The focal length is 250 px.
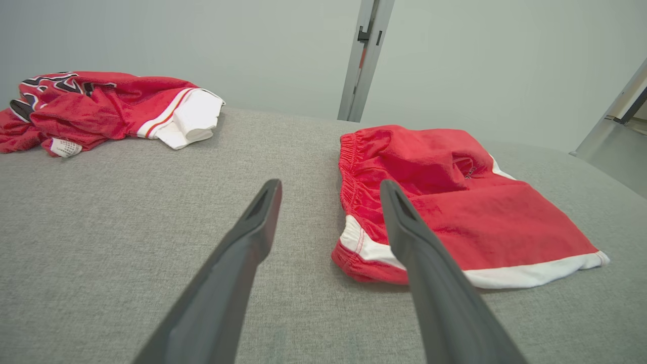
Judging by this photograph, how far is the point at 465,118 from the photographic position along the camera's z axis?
0.808 meters

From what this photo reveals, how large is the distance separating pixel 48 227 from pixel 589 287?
483 millimetres

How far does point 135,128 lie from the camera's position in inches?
11.20

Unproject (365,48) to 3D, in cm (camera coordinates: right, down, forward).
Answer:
(11.4, -33.8, 65.8)

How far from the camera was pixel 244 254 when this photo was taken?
0.071m

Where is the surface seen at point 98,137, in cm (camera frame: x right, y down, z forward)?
(-25.2, -4.1, 26.6)

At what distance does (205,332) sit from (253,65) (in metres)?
0.685

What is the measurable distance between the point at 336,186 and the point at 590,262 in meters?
0.285

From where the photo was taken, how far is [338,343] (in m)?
0.159

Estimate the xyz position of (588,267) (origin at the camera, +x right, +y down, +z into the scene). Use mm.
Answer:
(277, 98, 242)

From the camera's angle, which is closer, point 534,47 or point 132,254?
point 132,254

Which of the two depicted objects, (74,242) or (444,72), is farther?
(444,72)

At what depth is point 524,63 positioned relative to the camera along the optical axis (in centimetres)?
72.1

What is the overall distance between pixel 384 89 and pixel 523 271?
1.988ft

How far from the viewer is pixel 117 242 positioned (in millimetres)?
183

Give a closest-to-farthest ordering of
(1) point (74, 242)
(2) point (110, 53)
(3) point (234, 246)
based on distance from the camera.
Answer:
(3) point (234, 246)
(1) point (74, 242)
(2) point (110, 53)

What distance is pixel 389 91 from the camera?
725 mm

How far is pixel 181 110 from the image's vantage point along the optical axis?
306mm

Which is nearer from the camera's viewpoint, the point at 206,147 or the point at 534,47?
the point at 206,147

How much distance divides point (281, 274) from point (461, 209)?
16.2cm

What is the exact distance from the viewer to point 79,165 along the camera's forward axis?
24.2 cm

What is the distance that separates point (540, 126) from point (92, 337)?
119.9 centimetres

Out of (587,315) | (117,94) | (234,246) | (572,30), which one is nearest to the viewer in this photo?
(234,246)
